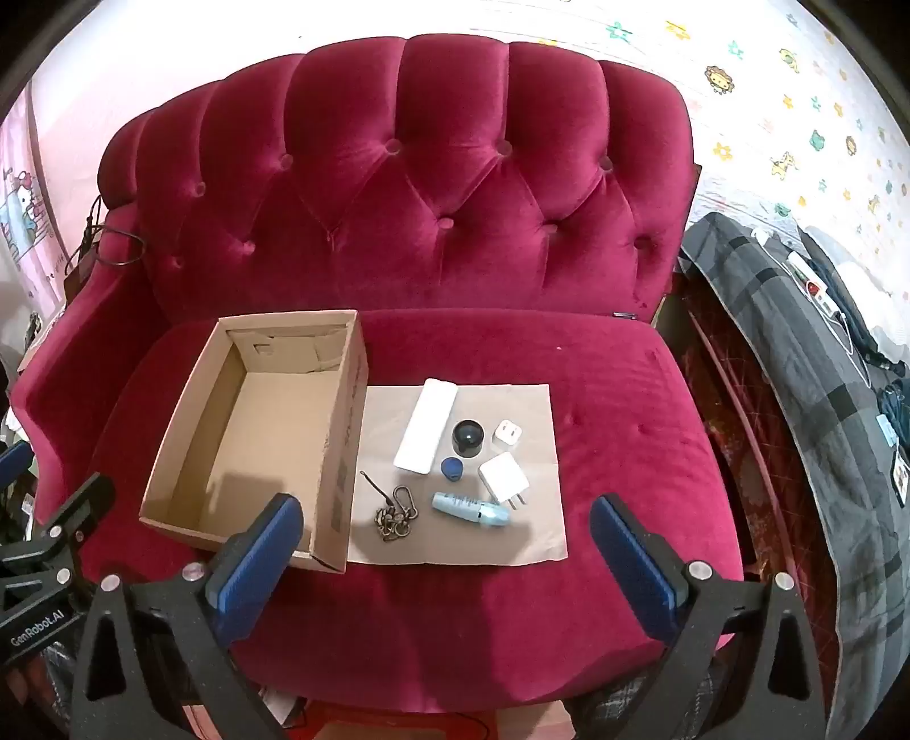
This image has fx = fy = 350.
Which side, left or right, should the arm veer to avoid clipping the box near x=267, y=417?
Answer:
right
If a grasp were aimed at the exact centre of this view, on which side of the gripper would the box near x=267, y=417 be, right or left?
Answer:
left
